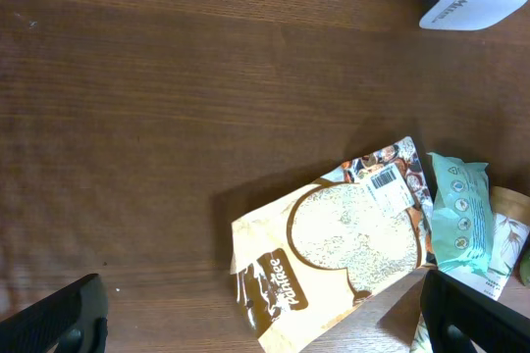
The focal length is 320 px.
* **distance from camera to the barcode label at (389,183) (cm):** 33.2
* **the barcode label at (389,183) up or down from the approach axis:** down
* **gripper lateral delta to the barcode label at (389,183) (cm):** right by 12.9
